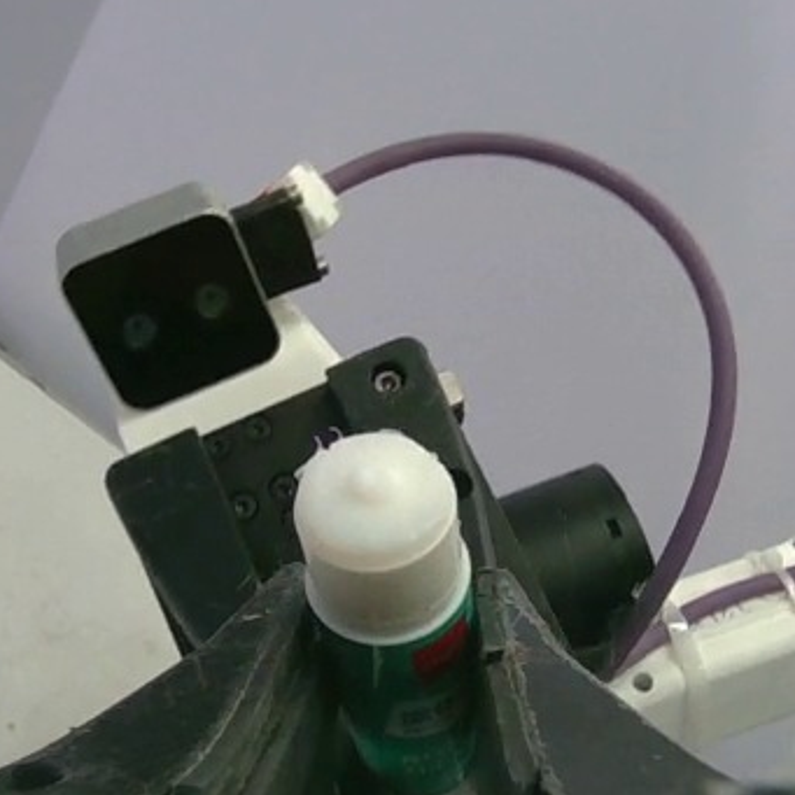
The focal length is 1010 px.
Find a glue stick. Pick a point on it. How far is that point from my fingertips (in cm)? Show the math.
Where the fingertips would meet: pixel (400, 591), depth ≈ 14.9 cm
Glue stick: pixel (388, 593), depth ≈ 10.9 cm
Ahead = object depth - fingertip depth = 10.9 - 14.9 = -4.0 cm
Right of the fingertips ≈ 0.0 cm
Down from the fingertips ≈ -0.4 cm
Straight-line distance = √(ahead² + right² + down²) = √((-4.0)² + 0.0² + (-0.4)²) = 4.0 cm
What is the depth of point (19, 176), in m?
0.903
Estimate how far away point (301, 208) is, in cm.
23.9
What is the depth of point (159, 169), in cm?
87.4
